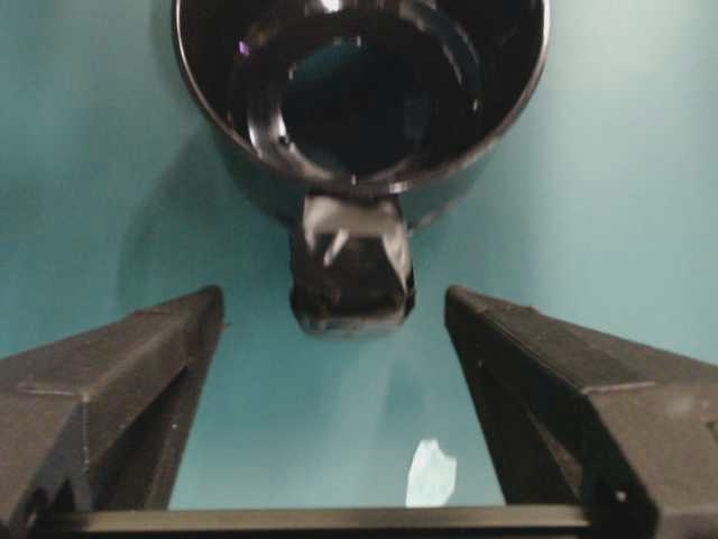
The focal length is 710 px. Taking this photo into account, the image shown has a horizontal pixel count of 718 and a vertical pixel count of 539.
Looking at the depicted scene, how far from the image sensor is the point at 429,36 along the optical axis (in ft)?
0.591

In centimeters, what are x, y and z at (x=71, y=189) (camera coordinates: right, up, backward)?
(-7.2, 2.0, -18.8)

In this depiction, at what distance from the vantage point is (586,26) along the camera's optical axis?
0.198m

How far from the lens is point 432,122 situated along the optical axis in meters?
0.181

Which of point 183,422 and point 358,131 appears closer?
point 183,422

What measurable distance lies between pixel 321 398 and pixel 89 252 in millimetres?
71

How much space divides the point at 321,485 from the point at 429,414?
32mm

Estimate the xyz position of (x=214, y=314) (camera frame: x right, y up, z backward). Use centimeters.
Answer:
(-3.0, -1.1, -16.1)

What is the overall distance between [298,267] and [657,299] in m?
0.111

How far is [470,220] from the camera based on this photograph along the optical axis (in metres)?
0.188

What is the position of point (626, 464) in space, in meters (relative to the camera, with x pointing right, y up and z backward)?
(0.035, -0.025, -0.088)

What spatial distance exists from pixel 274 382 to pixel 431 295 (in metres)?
0.046

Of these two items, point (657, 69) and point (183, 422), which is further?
point (657, 69)

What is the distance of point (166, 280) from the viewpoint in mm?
184

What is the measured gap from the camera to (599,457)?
3.66 inches

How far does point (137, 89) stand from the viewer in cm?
19.4

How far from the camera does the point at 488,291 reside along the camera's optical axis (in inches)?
7.25

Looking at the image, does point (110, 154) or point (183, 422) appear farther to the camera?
point (110, 154)

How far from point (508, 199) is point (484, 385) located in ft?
0.210

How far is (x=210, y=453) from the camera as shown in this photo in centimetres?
17.6

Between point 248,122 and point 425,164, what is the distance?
4.6 cm
